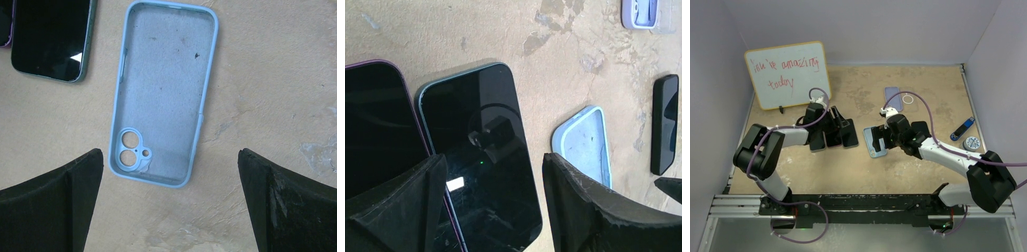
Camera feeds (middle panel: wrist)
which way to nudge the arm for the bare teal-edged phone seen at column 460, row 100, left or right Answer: Left.
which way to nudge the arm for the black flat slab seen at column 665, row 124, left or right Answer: Right.
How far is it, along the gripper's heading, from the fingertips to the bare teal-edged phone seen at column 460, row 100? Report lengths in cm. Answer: That'd be 3.2 cm.
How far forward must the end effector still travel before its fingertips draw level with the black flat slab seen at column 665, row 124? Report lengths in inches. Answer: Estimated 6.7 in.
